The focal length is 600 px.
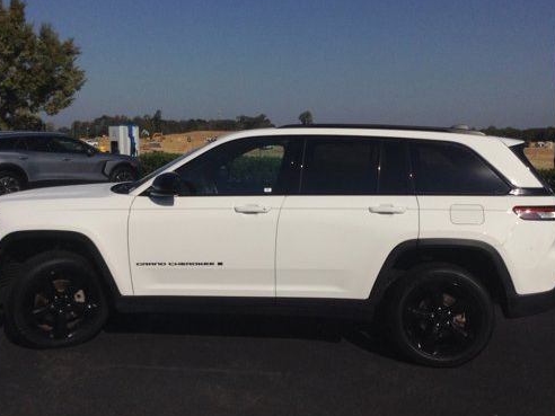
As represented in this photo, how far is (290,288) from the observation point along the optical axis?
4.25 metres

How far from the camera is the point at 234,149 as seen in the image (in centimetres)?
452

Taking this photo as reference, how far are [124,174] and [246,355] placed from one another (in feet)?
34.1

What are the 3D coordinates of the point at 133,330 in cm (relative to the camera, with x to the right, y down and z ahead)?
(-117, 100, 494)

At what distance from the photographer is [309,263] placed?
13.8 feet

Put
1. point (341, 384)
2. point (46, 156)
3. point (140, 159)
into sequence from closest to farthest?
point (341, 384) → point (46, 156) → point (140, 159)

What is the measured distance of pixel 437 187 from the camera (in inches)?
165

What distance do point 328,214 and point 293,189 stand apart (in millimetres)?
317

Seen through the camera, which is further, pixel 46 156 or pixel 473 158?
pixel 46 156

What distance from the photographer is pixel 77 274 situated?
4.41 metres

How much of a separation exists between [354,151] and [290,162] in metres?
0.47

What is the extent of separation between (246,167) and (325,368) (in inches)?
61.7

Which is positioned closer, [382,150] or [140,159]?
[382,150]

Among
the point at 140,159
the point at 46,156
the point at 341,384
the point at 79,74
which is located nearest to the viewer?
the point at 341,384

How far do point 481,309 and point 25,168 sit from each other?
10.8 metres

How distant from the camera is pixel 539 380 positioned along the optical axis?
4009mm

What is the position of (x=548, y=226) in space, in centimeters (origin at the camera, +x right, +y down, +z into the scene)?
(185, 12, 408)

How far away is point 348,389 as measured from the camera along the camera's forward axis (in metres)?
3.86

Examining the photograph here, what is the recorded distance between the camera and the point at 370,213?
4130 millimetres

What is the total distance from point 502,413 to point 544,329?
1817 mm

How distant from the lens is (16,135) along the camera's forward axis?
12.8 meters

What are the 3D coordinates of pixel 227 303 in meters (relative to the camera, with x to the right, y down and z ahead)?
(-0.36, 0.68, 4.30)

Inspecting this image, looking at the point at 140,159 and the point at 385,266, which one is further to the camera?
the point at 140,159
